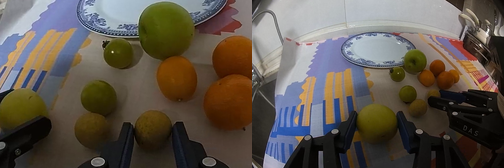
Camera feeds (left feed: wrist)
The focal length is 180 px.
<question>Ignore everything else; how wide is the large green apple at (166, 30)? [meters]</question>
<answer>0.047 m.</answer>
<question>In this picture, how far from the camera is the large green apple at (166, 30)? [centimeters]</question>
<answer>13.4 cm.</answer>
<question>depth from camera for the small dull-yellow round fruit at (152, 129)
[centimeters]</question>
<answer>11.5 cm.</answer>
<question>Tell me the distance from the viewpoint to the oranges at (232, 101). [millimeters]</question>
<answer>107 mm.</answer>
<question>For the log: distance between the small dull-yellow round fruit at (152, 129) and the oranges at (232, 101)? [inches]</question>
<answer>2.1 in.</answer>
